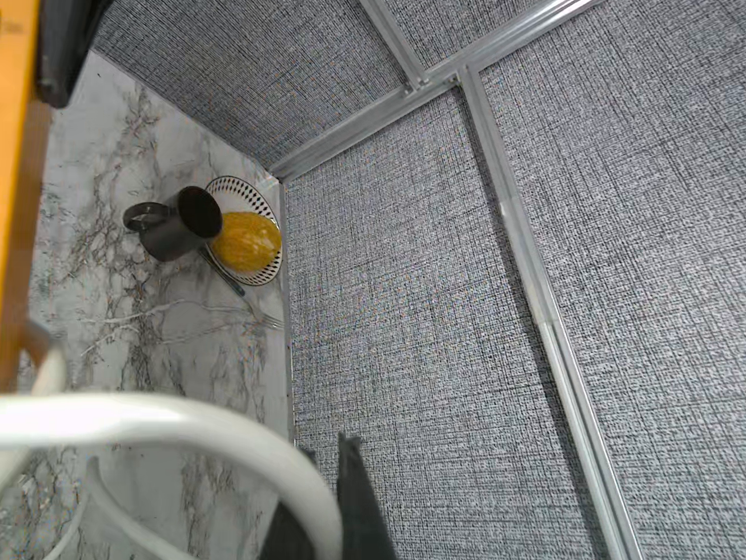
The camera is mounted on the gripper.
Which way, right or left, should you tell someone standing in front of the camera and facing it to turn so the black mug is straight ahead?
right
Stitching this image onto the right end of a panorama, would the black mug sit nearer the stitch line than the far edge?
yes
